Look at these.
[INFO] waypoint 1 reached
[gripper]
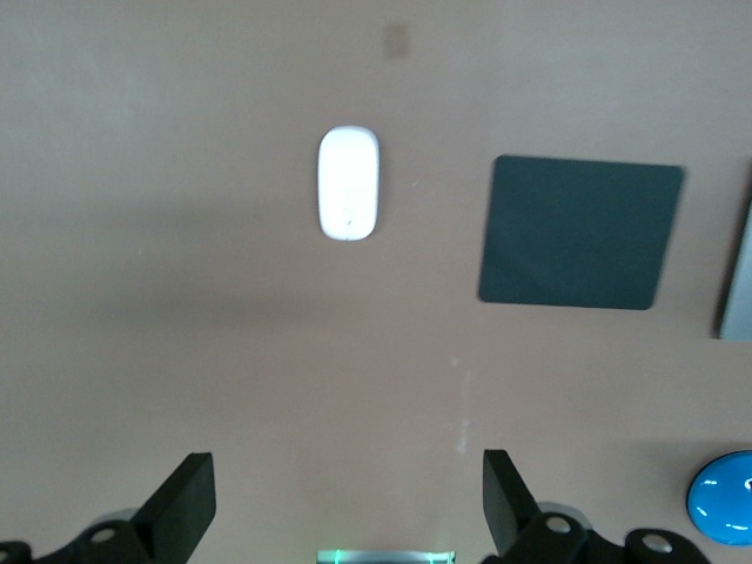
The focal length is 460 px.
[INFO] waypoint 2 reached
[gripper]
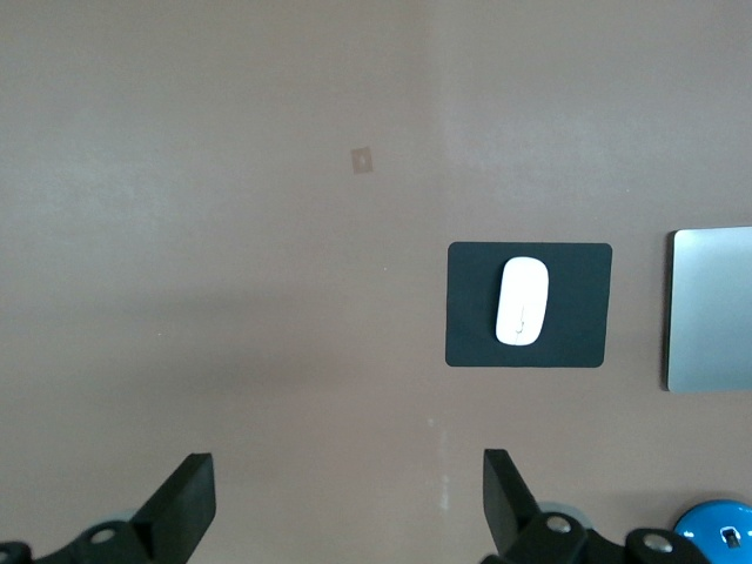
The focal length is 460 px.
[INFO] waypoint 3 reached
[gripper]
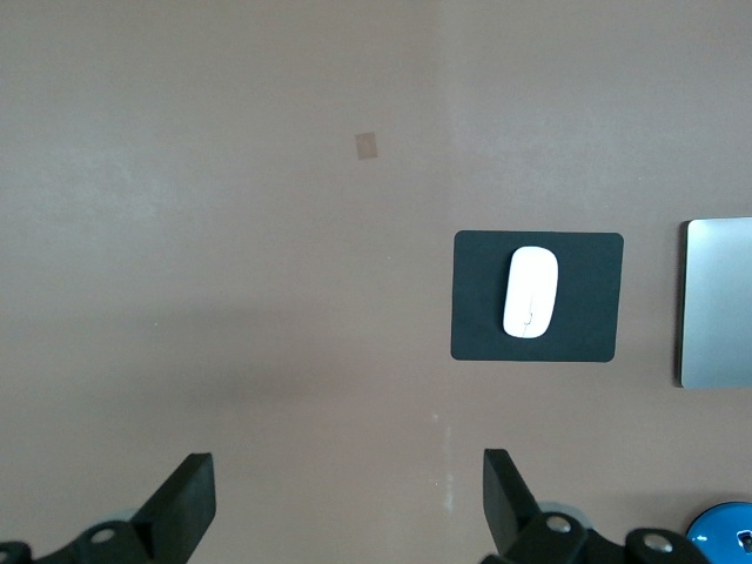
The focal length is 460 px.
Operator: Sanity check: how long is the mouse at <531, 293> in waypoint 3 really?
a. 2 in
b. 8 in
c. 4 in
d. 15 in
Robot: c. 4 in
